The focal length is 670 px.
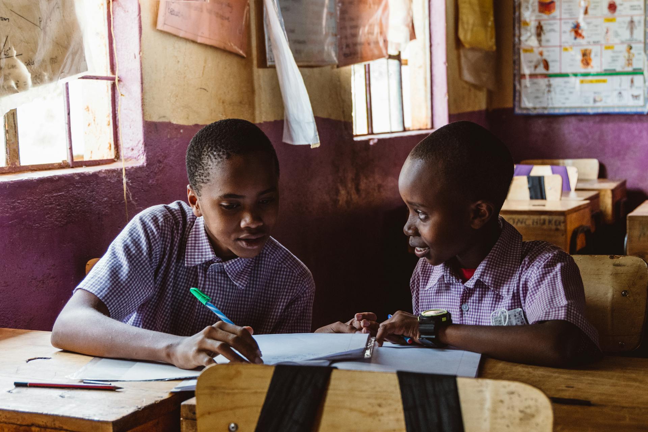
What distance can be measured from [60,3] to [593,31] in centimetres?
469

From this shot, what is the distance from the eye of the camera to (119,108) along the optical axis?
224cm

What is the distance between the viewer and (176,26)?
2361mm

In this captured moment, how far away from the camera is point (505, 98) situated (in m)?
5.77

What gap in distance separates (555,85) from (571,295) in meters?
4.63

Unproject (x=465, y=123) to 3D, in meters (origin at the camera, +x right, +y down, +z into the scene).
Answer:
(0.34, -0.23, 1.62)

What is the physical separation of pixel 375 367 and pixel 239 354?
0.82 ft

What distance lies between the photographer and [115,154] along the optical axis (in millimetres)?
2271

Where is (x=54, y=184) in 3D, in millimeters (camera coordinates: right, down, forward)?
(-761, -88, 1885)

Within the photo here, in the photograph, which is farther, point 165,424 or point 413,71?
point 413,71

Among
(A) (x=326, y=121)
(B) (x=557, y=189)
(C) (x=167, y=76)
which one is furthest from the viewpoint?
(B) (x=557, y=189)

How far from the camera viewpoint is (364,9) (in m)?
3.60

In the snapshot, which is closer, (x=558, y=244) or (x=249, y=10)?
(x=249, y=10)

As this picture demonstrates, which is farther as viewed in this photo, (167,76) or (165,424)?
(167,76)

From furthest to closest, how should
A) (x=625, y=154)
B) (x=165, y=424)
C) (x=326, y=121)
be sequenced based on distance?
1. (x=625, y=154)
2. (x=326, y=121)
3. (x=165, y=424)

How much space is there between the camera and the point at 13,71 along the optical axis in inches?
67.6

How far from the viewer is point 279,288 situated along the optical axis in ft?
5.56

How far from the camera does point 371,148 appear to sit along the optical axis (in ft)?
12.7

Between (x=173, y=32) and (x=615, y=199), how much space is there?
3590mm

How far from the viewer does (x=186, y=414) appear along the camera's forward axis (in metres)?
1.02

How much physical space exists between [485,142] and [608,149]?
4403mm

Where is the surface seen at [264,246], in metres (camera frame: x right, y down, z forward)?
(-0.15, 0.08, 1.68)

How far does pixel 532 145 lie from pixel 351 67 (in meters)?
2.57
